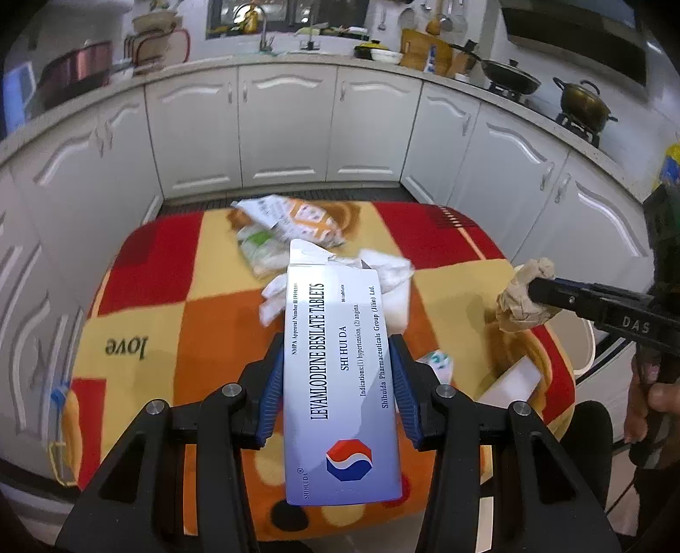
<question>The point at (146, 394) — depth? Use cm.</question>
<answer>Maybe 17.0 cm.</answer>
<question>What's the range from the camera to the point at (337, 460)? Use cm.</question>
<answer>Close to 8.2 cm.</answer>
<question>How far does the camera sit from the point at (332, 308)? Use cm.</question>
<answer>About 11.6 cm.</answer>
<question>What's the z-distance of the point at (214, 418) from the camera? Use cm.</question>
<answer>Estimated at 6.3 cm.</answer>
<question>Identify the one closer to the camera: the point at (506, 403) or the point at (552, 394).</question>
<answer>Pretty sure it's the point at (506, 403).</answer>
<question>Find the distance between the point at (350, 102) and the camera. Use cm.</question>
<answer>Depth: 109.7 cm.</answer>
